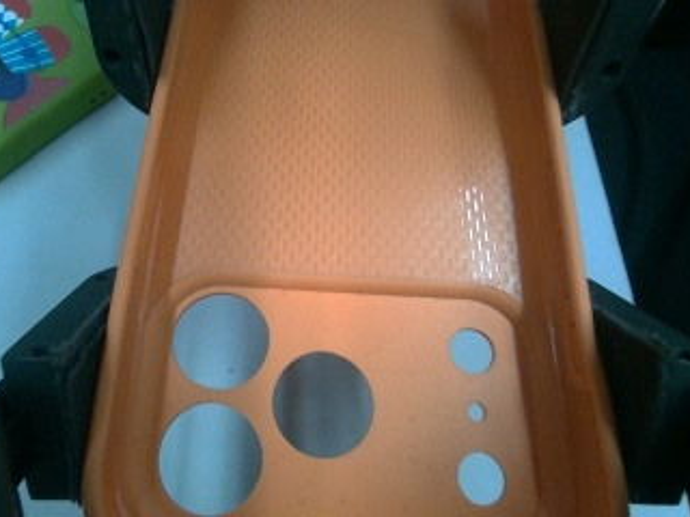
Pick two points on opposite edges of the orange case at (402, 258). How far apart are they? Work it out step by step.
Physical size ≈ 6.4 cm
Edges: (123, 258), (581, 258)
Apparent size = 581 − 123 = 458 px
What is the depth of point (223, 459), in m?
0.129
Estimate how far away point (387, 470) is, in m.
0.061
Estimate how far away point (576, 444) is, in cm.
6.0
